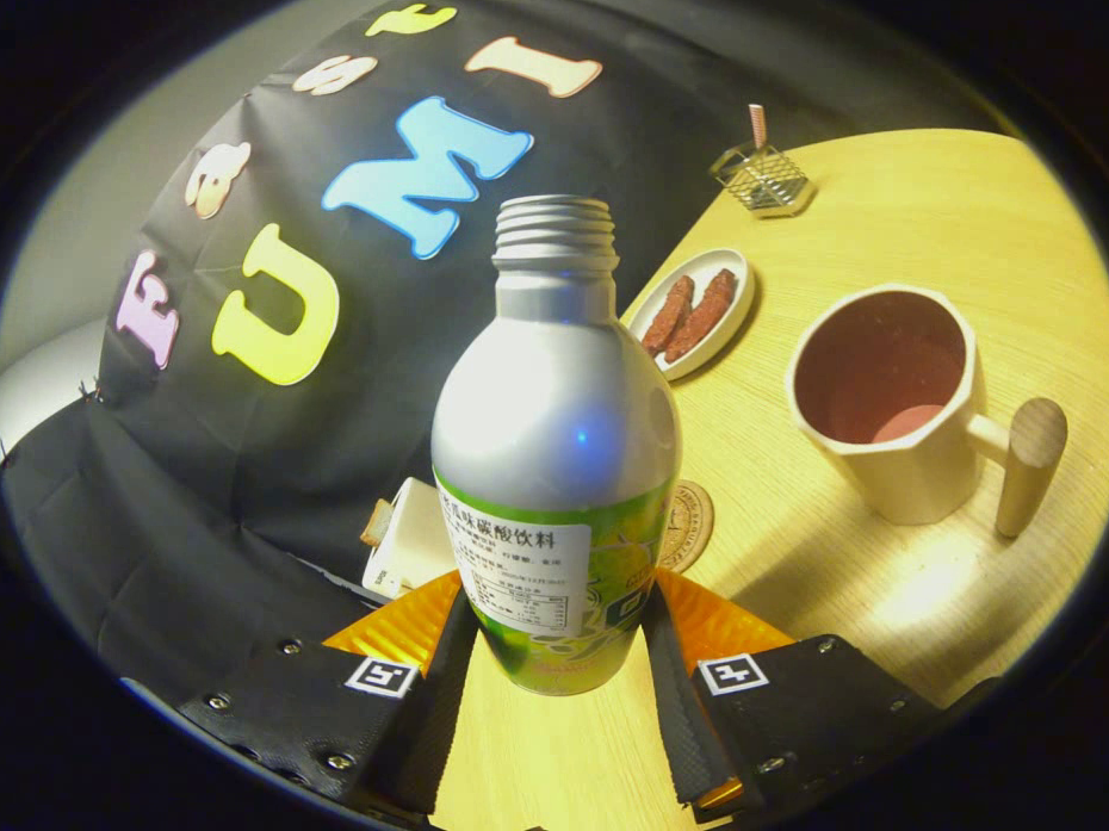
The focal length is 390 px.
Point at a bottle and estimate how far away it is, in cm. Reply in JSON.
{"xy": [557, 435], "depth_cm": 7.5}
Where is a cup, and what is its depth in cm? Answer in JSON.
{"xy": [886, 376], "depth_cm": 15.1}
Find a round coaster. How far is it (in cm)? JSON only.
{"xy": [689, 525], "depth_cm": 27.7}
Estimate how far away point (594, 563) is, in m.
0.09
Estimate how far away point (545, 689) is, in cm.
12.2
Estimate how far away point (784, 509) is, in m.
0.23
